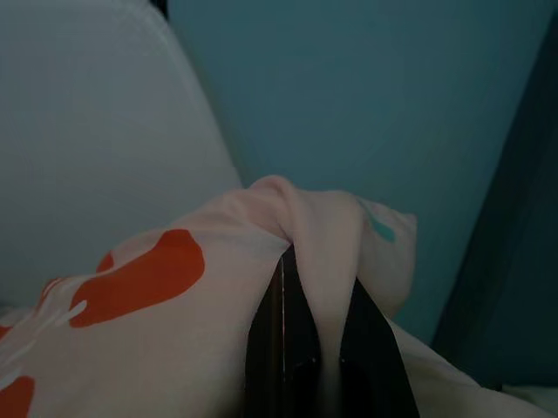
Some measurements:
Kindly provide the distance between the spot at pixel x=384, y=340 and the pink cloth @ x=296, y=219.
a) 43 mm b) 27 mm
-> a) 43 mm
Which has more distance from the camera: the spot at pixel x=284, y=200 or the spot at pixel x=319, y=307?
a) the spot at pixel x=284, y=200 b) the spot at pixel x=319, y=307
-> a) the spot at pixel x=284, y=200
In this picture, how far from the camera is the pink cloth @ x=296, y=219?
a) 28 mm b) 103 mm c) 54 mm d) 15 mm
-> b) 103 mm
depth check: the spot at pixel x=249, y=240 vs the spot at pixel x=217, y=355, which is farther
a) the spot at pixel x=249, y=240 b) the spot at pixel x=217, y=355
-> a) the spot at pixel x=249, y=240
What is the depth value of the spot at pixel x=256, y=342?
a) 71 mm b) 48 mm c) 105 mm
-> a) 71 mm
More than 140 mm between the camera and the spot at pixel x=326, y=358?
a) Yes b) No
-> b) No
